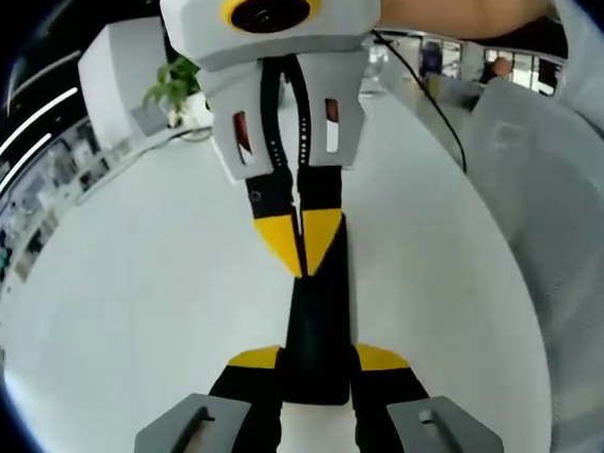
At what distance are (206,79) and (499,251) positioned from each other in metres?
0.25

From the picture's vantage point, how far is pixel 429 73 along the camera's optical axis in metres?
2.64

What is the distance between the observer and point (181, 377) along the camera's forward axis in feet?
0.38

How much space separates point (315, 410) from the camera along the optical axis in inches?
3.76

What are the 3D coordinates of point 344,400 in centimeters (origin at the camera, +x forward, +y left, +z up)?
(8.9, -2.0, -9.0)

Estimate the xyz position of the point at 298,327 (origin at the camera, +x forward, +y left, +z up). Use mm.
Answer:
(126, 3, -61)

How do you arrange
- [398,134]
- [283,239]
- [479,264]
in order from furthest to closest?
1. [398,134]
2. [479,264]
3. [283,239]

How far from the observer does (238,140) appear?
103 millimetres

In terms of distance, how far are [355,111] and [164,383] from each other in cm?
21.4

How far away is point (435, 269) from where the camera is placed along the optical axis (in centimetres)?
14.9

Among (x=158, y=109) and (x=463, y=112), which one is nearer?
(x=158, y=109)

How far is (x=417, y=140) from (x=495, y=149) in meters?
0.14

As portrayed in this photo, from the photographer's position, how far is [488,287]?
0.411ft

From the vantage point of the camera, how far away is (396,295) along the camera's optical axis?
5.58 inches

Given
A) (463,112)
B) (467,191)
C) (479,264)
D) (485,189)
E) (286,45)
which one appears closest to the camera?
(286,45)

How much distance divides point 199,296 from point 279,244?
9.9 cm

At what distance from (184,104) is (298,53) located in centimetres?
69.6

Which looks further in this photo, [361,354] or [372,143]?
[372,143]

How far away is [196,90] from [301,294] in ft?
1.99

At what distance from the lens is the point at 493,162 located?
0.24 meters

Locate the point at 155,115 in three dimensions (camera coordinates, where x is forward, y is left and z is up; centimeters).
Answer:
(151.4, 132.6, 99.6)

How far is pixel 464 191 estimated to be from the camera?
0.706 ft

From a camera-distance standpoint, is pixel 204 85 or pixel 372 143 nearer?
pixel 204 85
